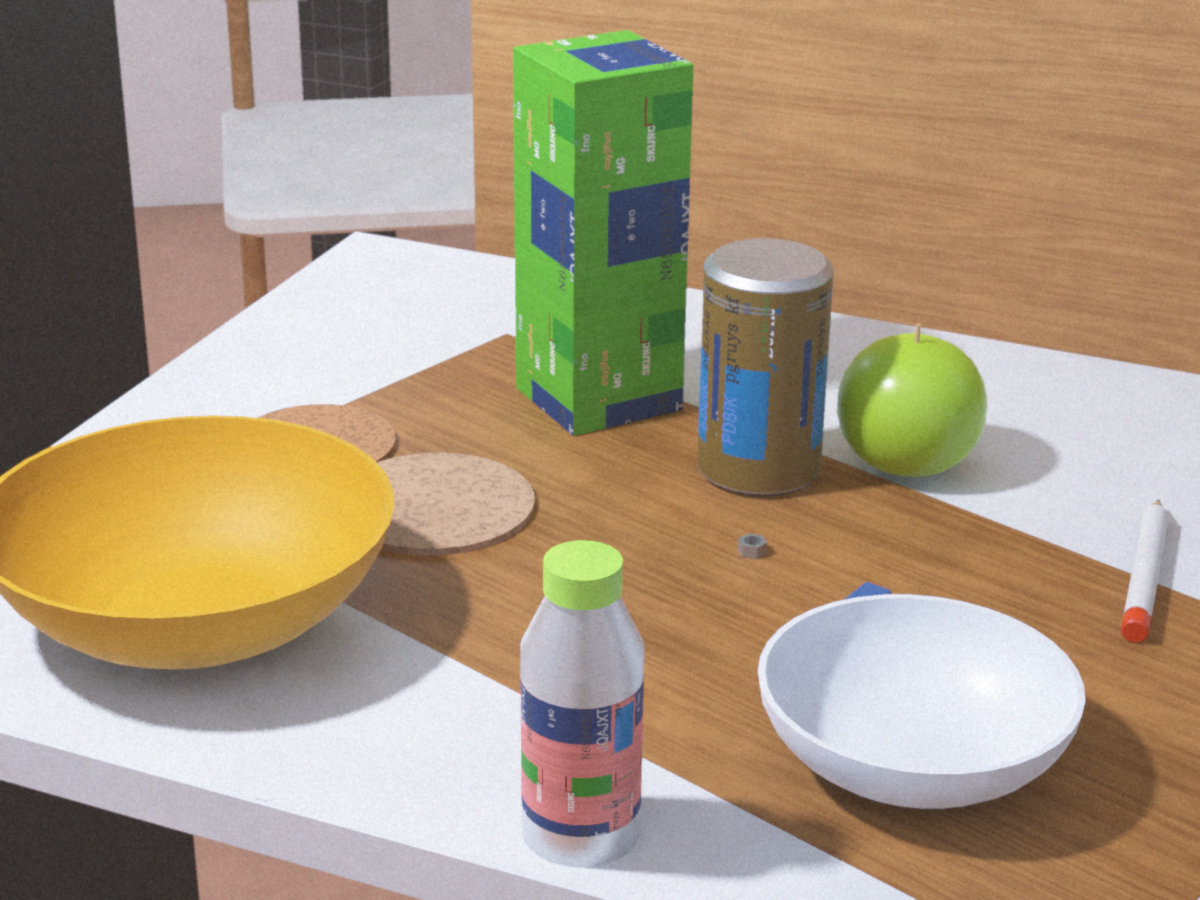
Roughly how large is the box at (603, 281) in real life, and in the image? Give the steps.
Real size ≈ 21.5 cm
Opposite edges: (603, 33), (603, 428)
Apparent size = 428 - 33 = 395 px
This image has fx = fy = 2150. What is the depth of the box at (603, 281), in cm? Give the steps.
Distance = focal length * real size / apparent size = 2150 * 21.5 / 395 = 117.0 cm
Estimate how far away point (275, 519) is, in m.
1.060
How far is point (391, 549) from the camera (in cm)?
106.9
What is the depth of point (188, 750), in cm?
91.8
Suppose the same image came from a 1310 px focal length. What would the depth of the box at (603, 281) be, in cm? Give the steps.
Distance = focal length * real size / apparent size = 1310 * 21.5 / 395 = 71.3 cm
